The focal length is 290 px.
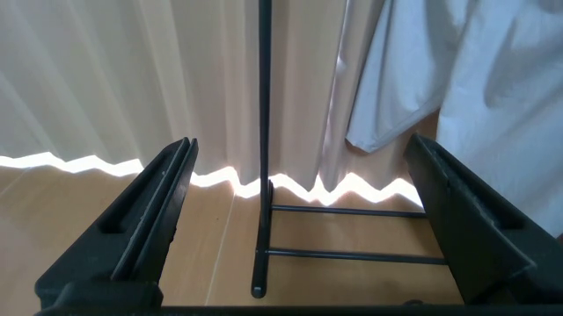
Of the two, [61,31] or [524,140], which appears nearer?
[524,140]

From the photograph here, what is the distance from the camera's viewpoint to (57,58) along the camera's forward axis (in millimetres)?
783

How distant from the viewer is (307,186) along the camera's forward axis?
1.02 metres

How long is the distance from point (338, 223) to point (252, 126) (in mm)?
420

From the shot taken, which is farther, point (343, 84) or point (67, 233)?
point (67, 233)

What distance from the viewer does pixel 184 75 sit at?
76.9cm

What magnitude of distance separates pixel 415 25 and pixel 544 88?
271mm

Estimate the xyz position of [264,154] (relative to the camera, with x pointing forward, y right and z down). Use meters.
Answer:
(0.708, -0.036, -0.005)

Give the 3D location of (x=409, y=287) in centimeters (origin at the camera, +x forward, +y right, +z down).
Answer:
(78.9, 36.0, 36.3)

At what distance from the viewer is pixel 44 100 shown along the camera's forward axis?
2.921 ft

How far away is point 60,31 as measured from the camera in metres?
0.73

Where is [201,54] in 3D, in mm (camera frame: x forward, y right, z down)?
(745, -202, -265)

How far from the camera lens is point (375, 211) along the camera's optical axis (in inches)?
38.06

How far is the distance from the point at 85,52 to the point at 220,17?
1.257 feet

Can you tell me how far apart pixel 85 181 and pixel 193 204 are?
1.448 ft

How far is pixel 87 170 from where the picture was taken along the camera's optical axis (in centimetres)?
111.1

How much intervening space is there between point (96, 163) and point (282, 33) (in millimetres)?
860

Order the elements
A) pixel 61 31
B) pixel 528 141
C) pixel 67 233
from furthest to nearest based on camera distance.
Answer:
1. pixel 67 233
2. pixel 61 31
3. pixel 528 141

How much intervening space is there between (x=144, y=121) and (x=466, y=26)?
87.1 centimetres

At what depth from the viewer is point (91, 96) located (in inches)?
34.05

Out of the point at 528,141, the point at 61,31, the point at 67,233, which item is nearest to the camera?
the point at 528,141

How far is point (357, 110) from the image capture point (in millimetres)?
791

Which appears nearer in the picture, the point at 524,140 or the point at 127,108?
the point at 524,140
